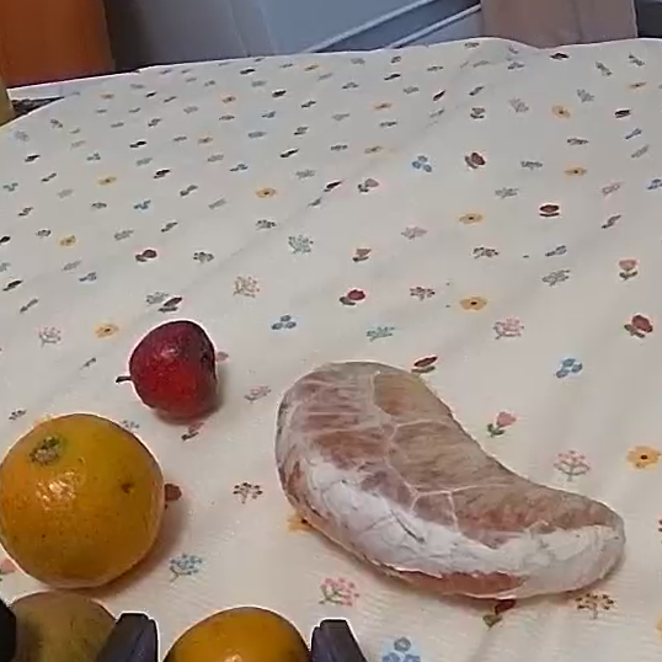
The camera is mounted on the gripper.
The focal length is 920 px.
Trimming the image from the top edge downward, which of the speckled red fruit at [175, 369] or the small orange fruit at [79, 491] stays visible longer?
the small orange fruit
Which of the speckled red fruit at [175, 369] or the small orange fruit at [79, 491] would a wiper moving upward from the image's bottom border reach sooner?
the small orange fruit
